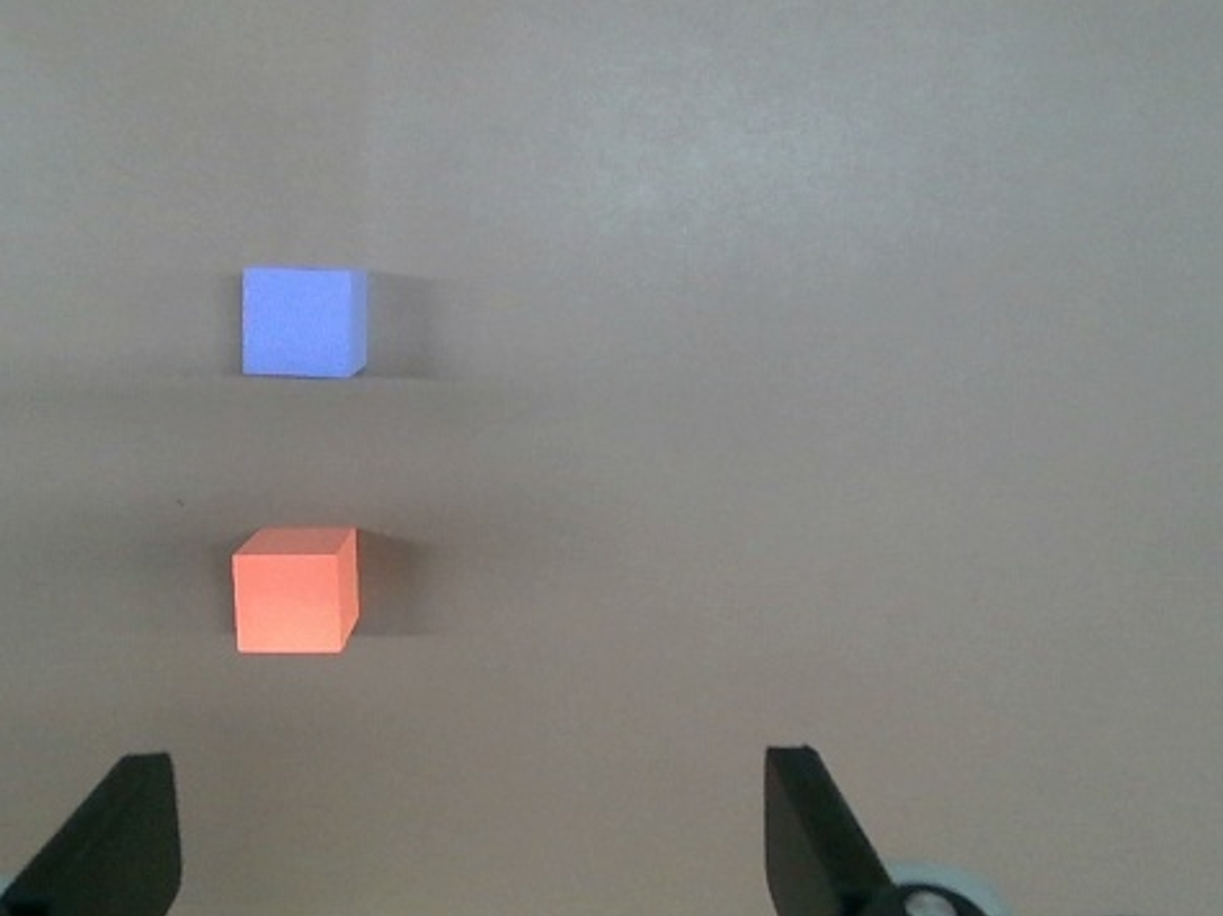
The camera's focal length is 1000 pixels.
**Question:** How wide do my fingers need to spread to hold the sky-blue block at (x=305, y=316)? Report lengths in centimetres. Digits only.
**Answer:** 6.7

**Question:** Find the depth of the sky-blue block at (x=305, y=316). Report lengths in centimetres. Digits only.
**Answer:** 55.6

